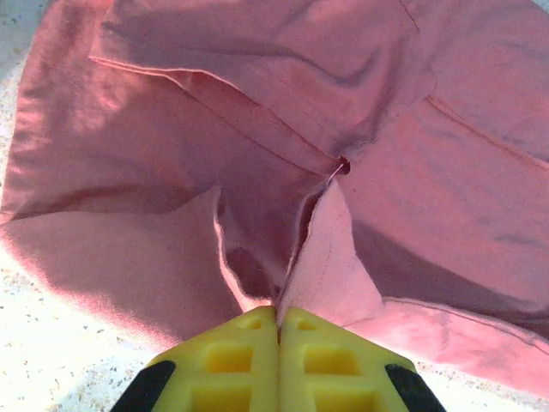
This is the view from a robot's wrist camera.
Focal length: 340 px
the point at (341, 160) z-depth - 25.5 centimetres
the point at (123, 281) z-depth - 20.6 centimetres
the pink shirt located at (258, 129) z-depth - 23.8 centimetres
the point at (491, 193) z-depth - 29.9 centimetres
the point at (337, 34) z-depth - 25.0 centimetres
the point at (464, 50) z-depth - 28.2 centimetres
